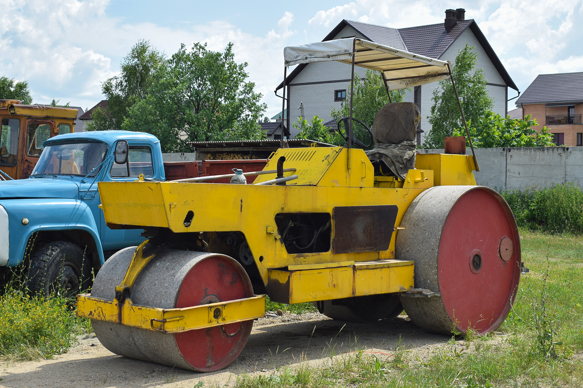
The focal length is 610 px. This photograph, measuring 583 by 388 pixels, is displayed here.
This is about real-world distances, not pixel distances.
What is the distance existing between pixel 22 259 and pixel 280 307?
3.16 metres

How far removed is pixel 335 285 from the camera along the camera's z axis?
546cm

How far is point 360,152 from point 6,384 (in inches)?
144

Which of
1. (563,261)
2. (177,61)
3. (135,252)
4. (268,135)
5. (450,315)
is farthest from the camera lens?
(268,135)

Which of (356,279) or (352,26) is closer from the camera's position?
(356,279)

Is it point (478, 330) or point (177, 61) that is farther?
point (177, 61)

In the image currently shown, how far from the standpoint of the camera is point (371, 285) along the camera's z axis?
18.9ft

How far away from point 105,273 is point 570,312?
523 cm

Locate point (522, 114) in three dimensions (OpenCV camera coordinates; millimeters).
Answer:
(22693, -7819, 59781)

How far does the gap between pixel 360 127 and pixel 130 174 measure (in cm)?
1839

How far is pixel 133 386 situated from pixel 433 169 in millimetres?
4170

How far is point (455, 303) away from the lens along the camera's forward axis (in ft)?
20.5

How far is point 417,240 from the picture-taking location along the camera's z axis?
20.3 feet

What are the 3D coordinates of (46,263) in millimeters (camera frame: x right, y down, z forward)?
(-2740, 774, 6789)

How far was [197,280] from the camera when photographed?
15.3ft

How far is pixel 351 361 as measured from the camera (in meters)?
5.11

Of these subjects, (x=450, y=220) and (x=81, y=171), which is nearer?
(x=450, y=220)

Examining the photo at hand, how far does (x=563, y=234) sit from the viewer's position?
15594mm

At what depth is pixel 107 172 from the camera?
25.7 ft

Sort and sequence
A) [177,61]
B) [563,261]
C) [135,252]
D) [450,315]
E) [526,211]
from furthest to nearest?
1. [177,61]
2. [526,211]
3. [563,261]
4. [450,315]
5. [135,252]

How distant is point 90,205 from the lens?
7.61m

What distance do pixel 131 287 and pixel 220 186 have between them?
104cm

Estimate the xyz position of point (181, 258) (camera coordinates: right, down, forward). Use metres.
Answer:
(-0.86, 0.50, 4.74)
